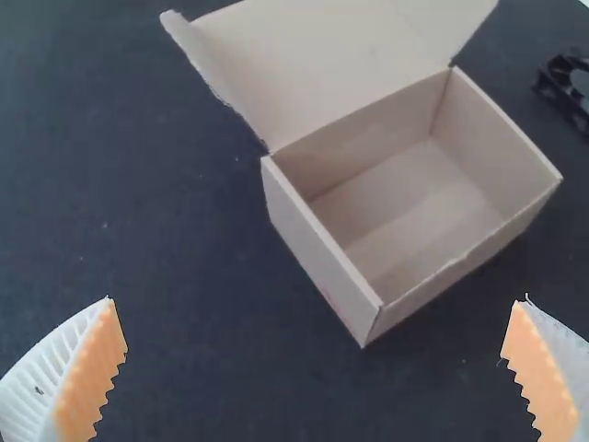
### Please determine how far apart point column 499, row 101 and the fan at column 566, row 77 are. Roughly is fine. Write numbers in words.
ninety-eight millimetres

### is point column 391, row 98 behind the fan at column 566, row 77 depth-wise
no

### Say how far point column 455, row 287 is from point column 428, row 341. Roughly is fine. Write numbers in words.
forty-nine millimetres

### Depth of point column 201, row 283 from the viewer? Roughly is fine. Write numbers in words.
three hundred eighty millimetres

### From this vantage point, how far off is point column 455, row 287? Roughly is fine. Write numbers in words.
three hundred eighty-three millimetres

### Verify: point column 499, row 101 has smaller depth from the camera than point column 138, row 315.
no

